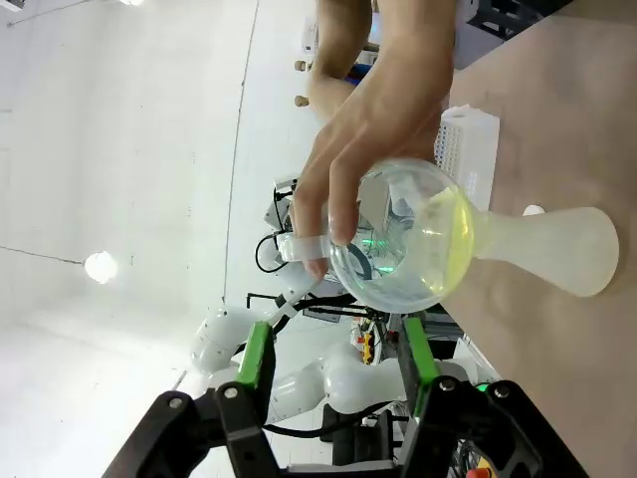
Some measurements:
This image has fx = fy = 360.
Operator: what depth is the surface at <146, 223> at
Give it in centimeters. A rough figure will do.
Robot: 400 centimeters or so.
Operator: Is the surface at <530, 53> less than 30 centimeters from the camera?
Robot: no
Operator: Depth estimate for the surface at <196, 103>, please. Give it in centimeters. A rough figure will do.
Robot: Roughly 376 centimeters.
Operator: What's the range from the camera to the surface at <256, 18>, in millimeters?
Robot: Looks like 3594 millimeters.
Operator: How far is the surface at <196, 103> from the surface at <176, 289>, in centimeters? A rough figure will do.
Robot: roughly 227 centimeters
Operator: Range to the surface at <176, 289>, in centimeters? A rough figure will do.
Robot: Maybe 423 centimeters.
